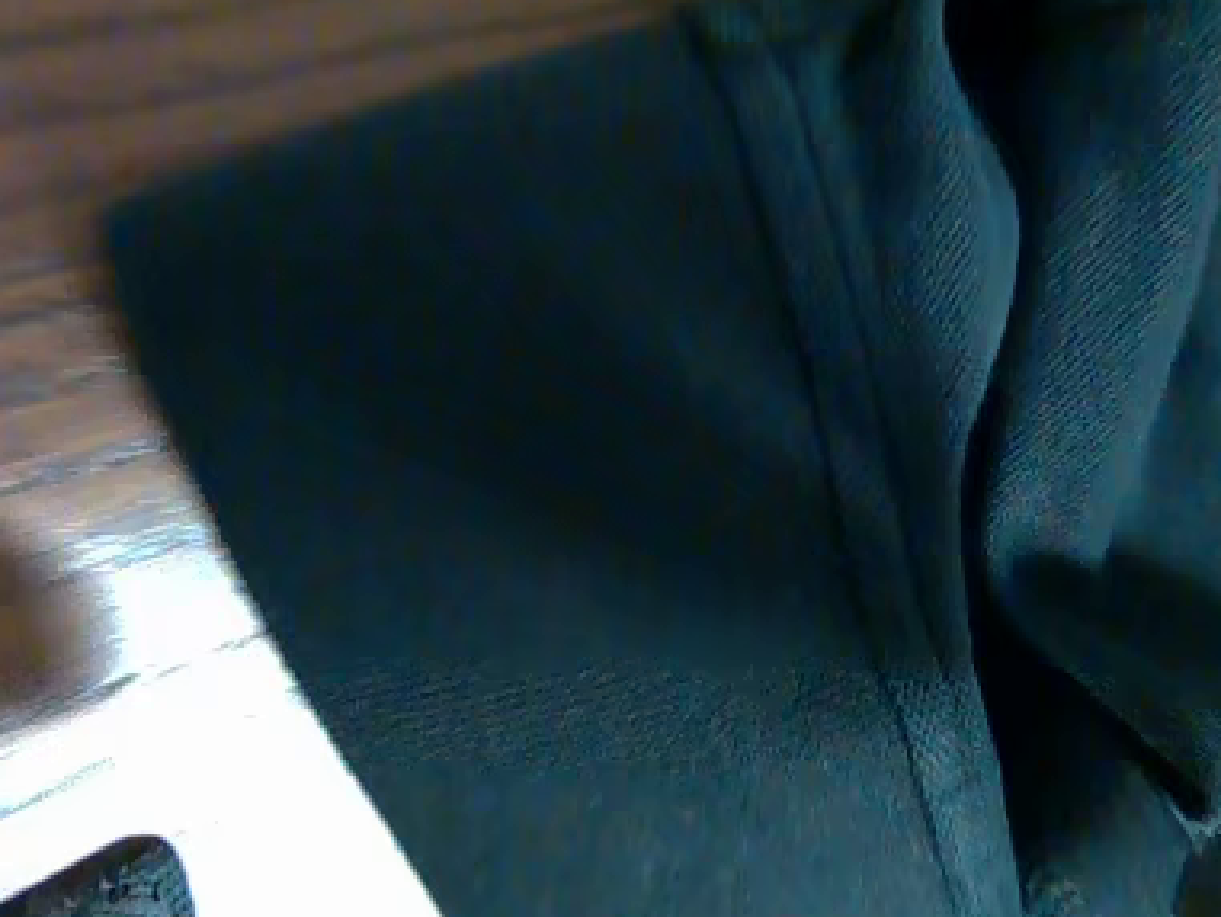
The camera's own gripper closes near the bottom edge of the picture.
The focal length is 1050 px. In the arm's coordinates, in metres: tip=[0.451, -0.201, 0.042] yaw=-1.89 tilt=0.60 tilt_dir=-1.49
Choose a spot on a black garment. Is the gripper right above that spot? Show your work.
Black garment: at (854, 389)
Going straight down, the gripper lands at: (569, 783)
Offset right in the image ≈ 0.029 m
Offset up in the image ≈ 0.042 m
Image right, in the arm's axes = (cos(yaw), sin(yaw)) = (cos(-1.89), sin(-1.89)) = (-0.314, -0.949)
Image up, in the arm's axes = (-sin(yaw), cos(yaw)) = (0.949, -0.314)
Move = offset right × image right + offset up × image up = 0.029 × (-0.314, -0.949) + 0.042 × (0.949, -0.314) = (0.031, -0.041) m
Target = tip + move = (0.451, -0.201) + (0.031, -0.041) = (0.482, -0.242) m
Length of the move = √(0.031² + (-0.041)²) = 0.051 m
Lined up (within 0.02 m)? 0.051 ≥ 0.02, so no
